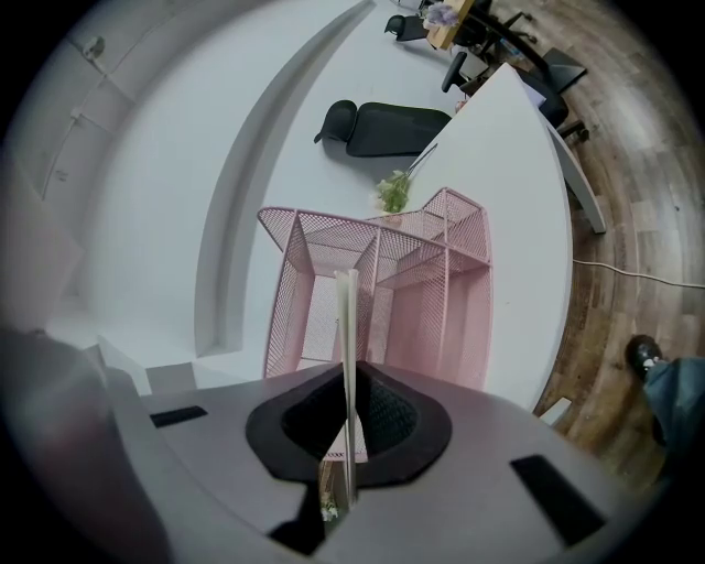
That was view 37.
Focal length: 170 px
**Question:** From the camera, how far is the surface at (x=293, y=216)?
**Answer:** 5.4 in

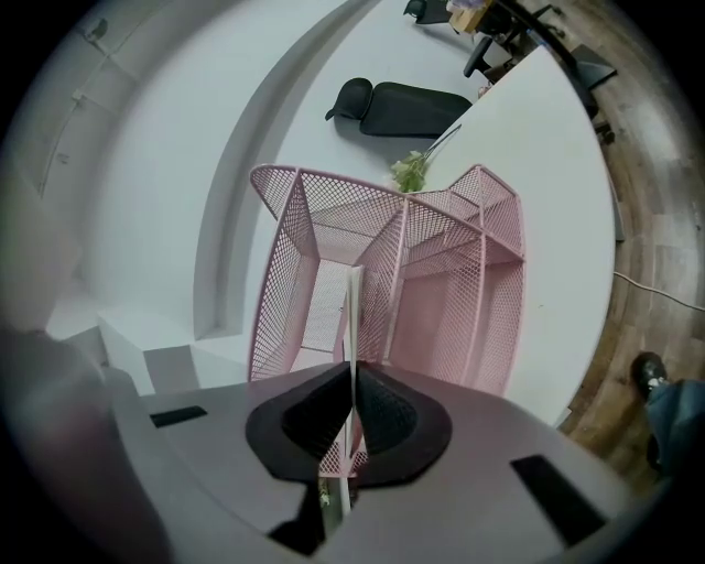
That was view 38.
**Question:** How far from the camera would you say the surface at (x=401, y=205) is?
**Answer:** 4.5 in

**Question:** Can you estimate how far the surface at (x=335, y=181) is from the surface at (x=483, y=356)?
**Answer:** 9.6 in

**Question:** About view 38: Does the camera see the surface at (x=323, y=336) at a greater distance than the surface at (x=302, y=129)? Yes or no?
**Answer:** no

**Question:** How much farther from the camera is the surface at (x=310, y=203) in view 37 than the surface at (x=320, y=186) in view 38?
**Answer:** 23.5 in

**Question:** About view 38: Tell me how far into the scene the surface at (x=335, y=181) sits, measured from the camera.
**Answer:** 4.2 in

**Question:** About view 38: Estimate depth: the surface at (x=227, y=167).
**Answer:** 19.8 in

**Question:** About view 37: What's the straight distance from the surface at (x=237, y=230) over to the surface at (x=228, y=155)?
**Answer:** 13.4 in

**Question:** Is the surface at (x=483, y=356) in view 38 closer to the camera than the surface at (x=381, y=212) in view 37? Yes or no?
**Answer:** yes

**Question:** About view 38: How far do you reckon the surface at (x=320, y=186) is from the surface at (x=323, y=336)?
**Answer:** 15.2 in

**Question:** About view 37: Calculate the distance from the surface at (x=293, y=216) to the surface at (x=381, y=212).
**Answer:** 18.6 in

